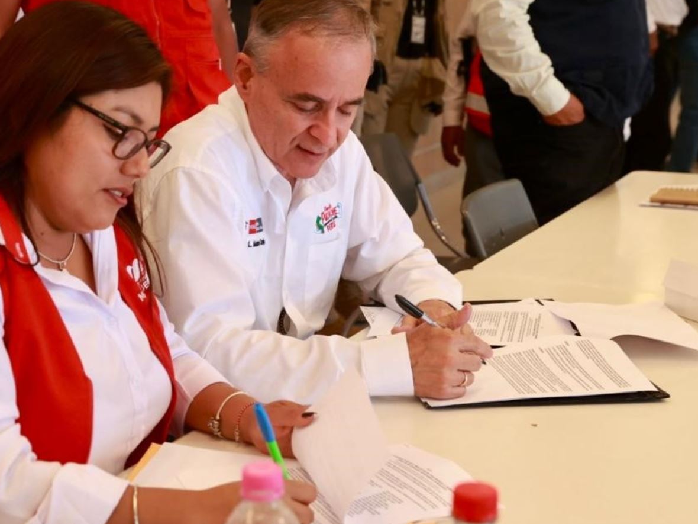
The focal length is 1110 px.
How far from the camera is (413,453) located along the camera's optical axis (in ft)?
4.82

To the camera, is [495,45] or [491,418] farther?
[495,45]

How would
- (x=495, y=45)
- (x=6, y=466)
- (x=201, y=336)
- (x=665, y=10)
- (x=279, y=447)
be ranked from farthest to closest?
1. (x=665, y=10)
2. (x=495, y=45)
3. (x=201, y=336)
4. (x=279, y=447)
5. (x=6, y=466)

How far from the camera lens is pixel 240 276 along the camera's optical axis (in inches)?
75.5

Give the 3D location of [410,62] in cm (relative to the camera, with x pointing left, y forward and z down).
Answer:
(-28, 510, -91)

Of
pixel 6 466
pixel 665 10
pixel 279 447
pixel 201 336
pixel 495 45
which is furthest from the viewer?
pixel 665 10

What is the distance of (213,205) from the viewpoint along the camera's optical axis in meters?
1.93

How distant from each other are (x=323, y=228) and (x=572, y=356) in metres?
0.57

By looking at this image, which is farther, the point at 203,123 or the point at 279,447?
the point at 203,123

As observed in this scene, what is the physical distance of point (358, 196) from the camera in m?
2.33

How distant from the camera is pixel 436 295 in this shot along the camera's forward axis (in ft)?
7.04

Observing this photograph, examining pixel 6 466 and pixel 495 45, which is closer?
pixel 6 466

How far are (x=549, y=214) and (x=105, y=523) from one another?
2.66 m

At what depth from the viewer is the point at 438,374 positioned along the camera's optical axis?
170 cm

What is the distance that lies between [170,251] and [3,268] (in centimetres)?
56

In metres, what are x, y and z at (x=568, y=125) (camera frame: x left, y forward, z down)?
(-0.68, 3.49, -0.42)

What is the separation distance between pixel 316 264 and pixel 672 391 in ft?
2.38

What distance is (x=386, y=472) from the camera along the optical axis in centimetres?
141

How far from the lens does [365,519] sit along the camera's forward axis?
1.29m

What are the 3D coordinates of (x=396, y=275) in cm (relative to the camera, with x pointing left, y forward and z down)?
(-10, 231, 3)

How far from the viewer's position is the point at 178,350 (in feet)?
5.79

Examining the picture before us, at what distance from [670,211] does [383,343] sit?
5.54 feet

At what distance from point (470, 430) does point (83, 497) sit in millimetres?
607
